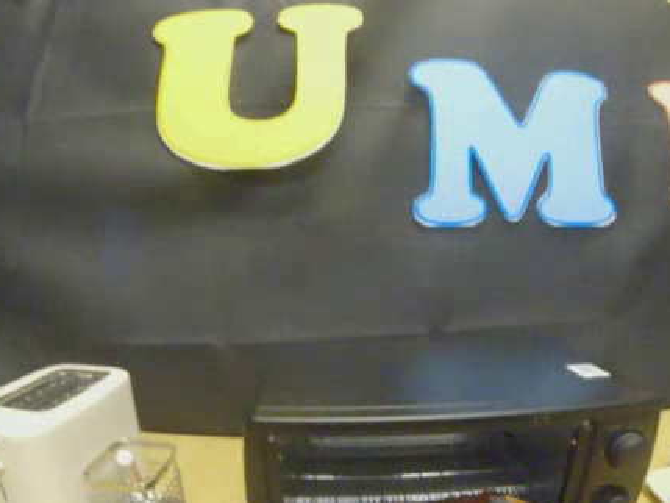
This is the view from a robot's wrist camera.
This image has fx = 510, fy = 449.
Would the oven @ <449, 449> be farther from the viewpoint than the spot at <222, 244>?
No

